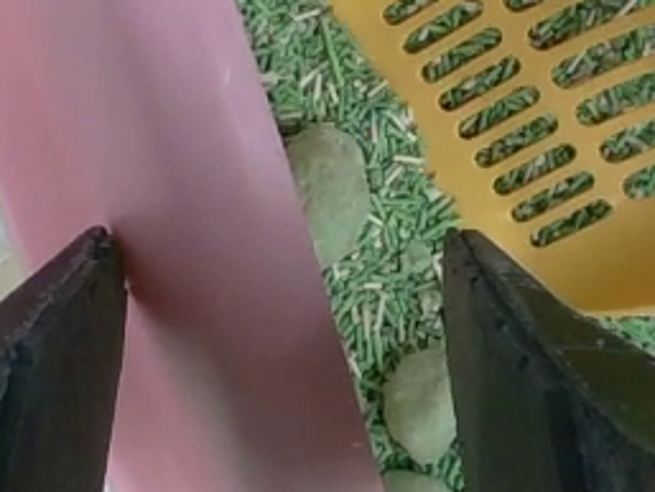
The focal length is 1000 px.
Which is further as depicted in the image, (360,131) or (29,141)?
(360,131)

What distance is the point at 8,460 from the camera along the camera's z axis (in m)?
0.089

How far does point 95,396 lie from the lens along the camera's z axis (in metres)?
0.127

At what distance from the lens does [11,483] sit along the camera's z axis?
0.295 feet

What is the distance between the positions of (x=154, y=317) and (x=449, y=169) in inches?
4.46

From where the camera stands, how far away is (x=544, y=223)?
0.241 meters

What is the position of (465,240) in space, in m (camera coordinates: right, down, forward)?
(0.019, -0.001, 0.141)

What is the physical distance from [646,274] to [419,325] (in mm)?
55

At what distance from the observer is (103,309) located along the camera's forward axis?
5.11 inches

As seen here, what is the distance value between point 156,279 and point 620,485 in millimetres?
79

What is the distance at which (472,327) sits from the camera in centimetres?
12.7

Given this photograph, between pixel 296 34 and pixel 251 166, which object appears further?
pixel 296 34

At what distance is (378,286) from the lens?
0.242m

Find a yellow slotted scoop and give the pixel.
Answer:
(625, 100)

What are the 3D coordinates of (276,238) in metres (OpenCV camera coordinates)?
(-0.006, -0.001, 0.118)

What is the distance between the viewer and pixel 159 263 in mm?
135

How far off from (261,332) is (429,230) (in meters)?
0.129
